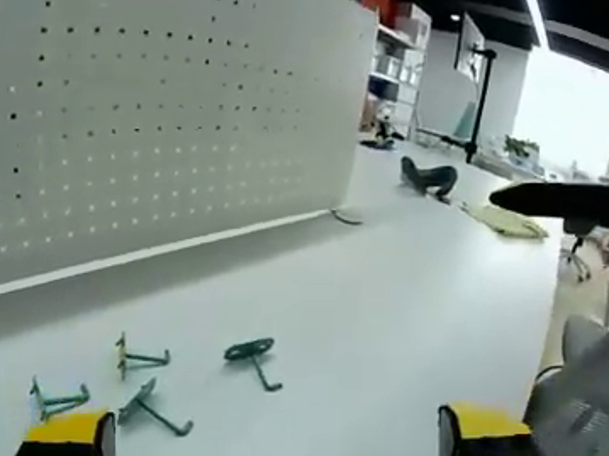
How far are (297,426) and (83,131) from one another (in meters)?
0.319

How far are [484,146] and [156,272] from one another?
3.644m

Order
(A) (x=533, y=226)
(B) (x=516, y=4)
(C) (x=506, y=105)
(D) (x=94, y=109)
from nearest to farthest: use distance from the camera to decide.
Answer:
(D) (x=94, y=109), (A) (x=533, y=226), (B) (x=516, y=4), (C) (x=506, y=105)

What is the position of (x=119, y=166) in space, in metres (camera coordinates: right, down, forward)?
(-0.189, -0.065, 0.332)

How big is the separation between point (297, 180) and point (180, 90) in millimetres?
249

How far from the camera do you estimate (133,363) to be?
24.9 centimetres

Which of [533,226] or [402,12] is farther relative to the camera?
[402,12]

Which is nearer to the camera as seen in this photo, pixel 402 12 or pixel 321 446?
pixel 321 446

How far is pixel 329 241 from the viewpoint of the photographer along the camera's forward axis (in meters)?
0.541

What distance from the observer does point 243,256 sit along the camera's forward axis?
0.447 metres

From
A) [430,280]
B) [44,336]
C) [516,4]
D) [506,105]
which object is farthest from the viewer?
[506,105]

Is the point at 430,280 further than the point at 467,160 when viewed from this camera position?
No

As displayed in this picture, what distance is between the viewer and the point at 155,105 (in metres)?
0.333

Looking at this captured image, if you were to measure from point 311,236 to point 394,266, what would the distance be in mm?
133

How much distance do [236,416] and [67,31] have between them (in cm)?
35.2

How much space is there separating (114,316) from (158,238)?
132 mm

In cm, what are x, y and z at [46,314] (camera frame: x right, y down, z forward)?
(-24.0, 7.9, 26.5)

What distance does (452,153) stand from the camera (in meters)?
2.132

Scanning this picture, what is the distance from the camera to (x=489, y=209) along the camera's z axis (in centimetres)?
94.4

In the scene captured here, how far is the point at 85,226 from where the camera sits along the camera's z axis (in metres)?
0.325

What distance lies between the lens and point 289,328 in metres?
0.336

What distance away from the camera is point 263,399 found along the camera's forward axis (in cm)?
25.1

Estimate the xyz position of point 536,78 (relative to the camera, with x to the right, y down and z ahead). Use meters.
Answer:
(3.514, -2.243, 4.204)
